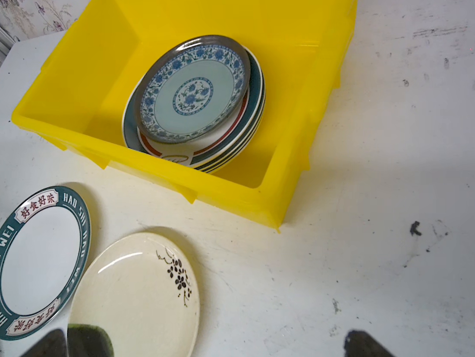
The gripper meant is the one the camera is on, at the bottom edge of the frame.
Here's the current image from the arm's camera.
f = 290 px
I need to point straight at the yellow plastic bin at (282, 5). How much left/right, how much up/down? Use cm. Format: JSON Positive means right and up.
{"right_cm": 9.3, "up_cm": 10.3}

I need the approach-axis distance from the fingertips to the yellow plastic bin at (282, 5). Use cm. Format: JSON
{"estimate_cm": 31.0}

